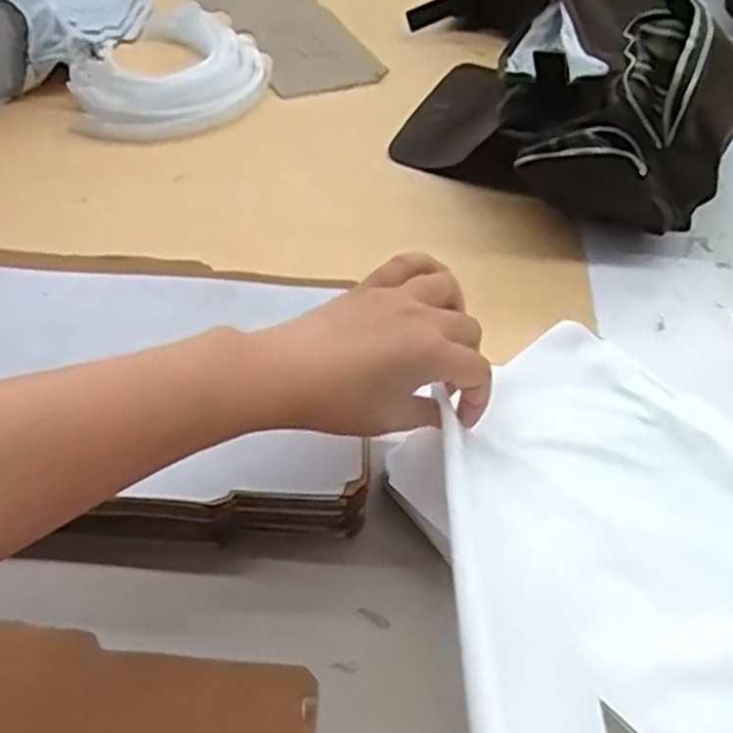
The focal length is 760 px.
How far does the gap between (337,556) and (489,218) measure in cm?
34.4

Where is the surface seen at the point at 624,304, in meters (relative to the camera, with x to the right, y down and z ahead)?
(0.198, -0.048, 0.588)

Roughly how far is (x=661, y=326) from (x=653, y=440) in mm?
174

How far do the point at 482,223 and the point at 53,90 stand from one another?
44.8 centimetres

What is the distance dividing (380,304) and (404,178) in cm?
32.6

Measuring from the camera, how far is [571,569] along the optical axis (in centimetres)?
38.3

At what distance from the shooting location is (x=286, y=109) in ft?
2.466

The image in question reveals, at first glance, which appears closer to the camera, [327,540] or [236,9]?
[327,540]

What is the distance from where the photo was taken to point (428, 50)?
85.3cm

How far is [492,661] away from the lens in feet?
0.922

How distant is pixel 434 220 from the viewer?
63.8 cm

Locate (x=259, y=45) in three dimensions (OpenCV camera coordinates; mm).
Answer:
(-120, -360, 836)

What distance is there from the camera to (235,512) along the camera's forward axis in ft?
1.355

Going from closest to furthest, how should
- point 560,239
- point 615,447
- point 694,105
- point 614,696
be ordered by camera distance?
point 614,696 → point 615,447 → point 694,105 → point 560,239

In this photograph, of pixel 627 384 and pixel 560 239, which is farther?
pixel 560 239

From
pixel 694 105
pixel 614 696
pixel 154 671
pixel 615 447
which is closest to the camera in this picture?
pixel 614 696

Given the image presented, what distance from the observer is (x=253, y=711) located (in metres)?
0.370

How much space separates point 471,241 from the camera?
625 mm

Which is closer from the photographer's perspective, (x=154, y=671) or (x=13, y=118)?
(x=154, y=671)

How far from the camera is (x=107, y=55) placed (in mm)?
777

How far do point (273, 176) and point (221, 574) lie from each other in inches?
14.50

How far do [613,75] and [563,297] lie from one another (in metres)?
0.188

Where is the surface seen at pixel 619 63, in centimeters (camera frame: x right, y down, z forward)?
(21.0, -25.2, 62.8)
